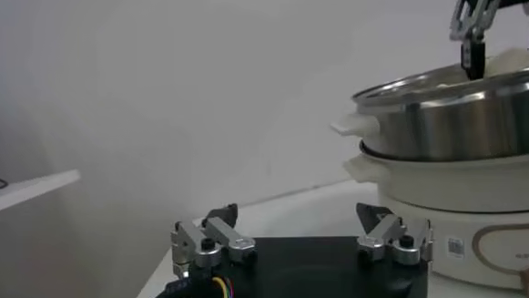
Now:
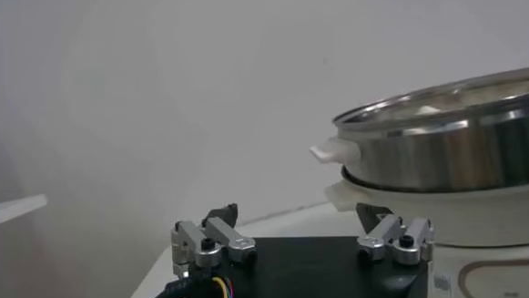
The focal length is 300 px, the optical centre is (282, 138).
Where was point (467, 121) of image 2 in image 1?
[484, 93]
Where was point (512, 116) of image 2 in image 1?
[528, 87]
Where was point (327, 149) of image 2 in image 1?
[346, 124]
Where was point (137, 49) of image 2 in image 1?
[158, 32]
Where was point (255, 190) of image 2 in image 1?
[273, 168]
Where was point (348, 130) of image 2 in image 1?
[366, 105]
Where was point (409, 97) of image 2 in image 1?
[426, 76]
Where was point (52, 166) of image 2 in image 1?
[81, 146]
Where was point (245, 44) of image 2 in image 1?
[262, 25]
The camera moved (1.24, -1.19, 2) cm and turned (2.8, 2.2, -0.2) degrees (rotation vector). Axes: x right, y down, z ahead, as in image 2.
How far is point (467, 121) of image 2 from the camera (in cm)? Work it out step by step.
Match in image 1: (484, 93)
Lens distortion: small
Corrected for the turn = (484, 93) rotated by (-2.8, -2.2, 0.2) degrees = (467, 109)
Parallax in y = 109 − 121 = -12 px
Pixels from centre = 109 − 138 = -29 px
Depth = (focal length × move down − pixels from centre × move ahead) / parallax = (300 × (-1.19) − (-29) × 2) / (-12) = (-357 − (-58)) / (-12) = -299 / (-12) = 24.9 cm
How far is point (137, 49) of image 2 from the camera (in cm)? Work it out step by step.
Match in image 1: (158, 32)
Lens distortion: small
Corrected for the turn = (158, 32) rotated by (-2.8, -2.2, 0.2) degrees = (147, 46)
Parallax in x = 147 − 137 = 10 px
Pixels from centre = 147 − 282 = -135 px
Depth = (focal length × move right − pixels from centre × move ahead) / parallax = (300 × 1.24 − (-135) × 2) / 10 = (372 − (-270)) / 10 = 642 / 10 = 64.2 cm
